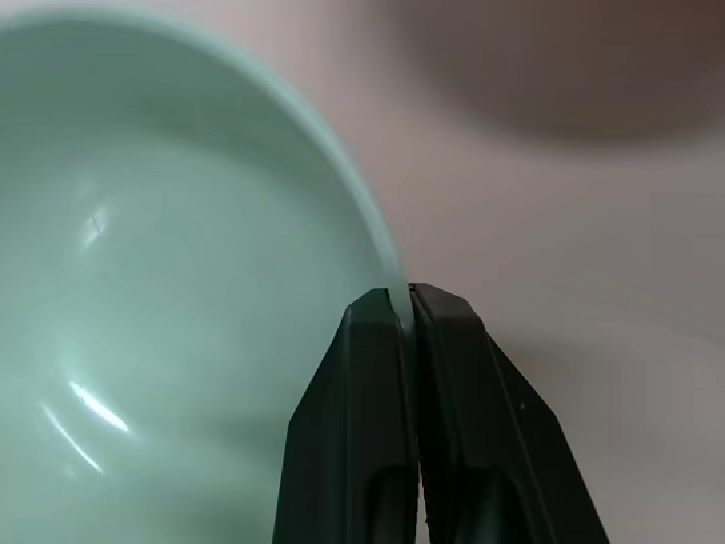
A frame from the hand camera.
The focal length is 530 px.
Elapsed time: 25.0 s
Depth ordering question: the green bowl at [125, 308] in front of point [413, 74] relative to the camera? yes
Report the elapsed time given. 25.0 s
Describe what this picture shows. A close-up view from above of black gripper jaws on the rim of a glossy pale green bowl, which sits on a light surface.
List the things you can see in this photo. A pale green bowl, a pair of black gripper jaws, a light-coloured surface and a blurry brownish shape in the top right corner.
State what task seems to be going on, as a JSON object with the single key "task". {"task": "gripping a pale green bowl by its rim"}
